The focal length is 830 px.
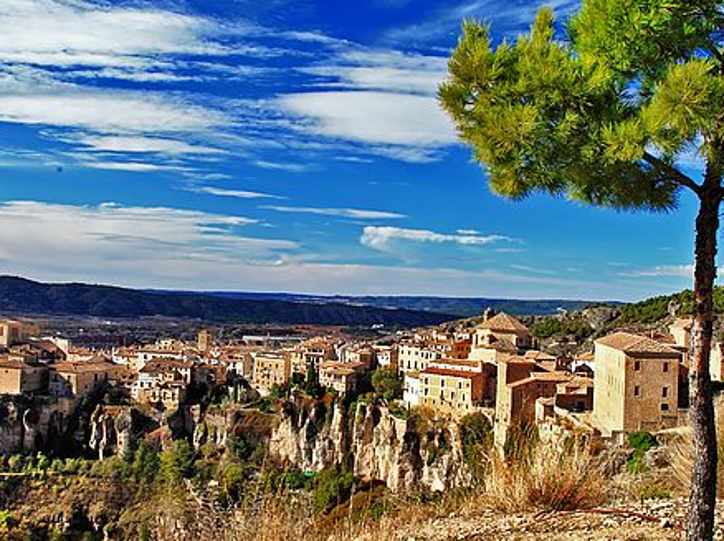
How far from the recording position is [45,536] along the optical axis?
121 ft

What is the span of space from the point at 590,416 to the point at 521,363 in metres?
9.97

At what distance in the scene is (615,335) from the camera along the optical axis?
3104cm

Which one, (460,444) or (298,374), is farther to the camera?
(298,374)

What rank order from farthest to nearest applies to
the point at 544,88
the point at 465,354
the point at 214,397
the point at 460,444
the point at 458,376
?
the point at 214,397, the point at 465,354, the point at 458,376, the point at 460,444, the point at 544,88

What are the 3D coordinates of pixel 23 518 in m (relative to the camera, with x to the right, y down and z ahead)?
(-15.96, 11.74, 39.58)

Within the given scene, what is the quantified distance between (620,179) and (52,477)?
159 feet

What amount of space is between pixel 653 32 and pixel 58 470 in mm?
51430

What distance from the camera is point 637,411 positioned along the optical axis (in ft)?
92.2

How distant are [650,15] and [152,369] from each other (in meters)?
68.2

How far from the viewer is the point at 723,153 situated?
4538mm

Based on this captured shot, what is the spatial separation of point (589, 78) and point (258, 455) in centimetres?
4809

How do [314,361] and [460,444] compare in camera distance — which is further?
[314,361]

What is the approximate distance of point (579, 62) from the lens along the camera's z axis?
4.59 metres

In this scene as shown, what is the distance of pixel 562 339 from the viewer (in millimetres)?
61127

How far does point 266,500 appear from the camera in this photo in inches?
233

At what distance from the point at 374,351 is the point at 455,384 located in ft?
78.6

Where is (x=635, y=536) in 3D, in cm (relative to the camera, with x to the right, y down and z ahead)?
(190, 185, 572)

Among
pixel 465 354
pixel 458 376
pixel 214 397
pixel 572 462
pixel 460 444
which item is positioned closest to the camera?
pixel 572 462

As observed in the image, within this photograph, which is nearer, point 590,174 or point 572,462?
point 590,174

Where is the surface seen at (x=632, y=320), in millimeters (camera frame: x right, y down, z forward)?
(19594, 3630, 60025)

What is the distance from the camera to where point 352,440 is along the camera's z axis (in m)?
45.1

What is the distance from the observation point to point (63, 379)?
210 feet
